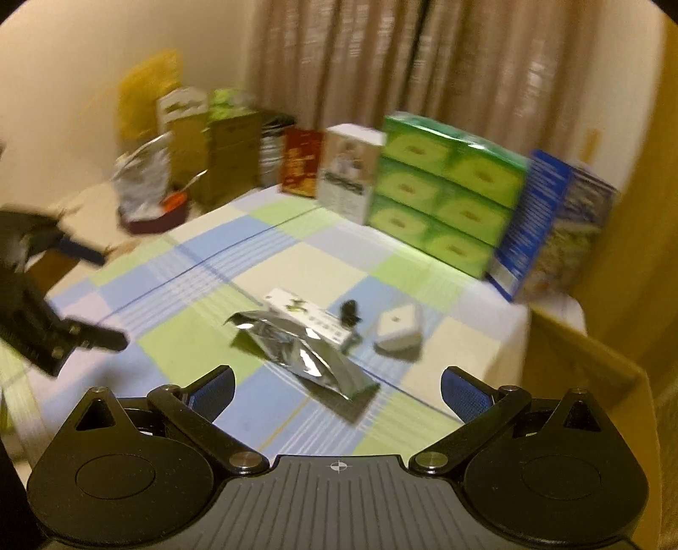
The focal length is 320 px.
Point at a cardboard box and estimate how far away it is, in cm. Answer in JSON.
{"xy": [561, 214], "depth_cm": 41.7}
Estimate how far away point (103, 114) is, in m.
1.065
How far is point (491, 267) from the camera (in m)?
0.564
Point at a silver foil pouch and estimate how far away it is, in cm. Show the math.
Pixel: (290, 344)
Edge pixels: (235, 313), (369, 389)
Apparent size = √((369 − 235)² + (389 − 313)²) = 154 px
Real size ≈ 16.8 cm
Depth = focal length × real size ÷ apparent size = 320 × 16.8 ÷ 154 = 34.9 cm
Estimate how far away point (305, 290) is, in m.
0.474
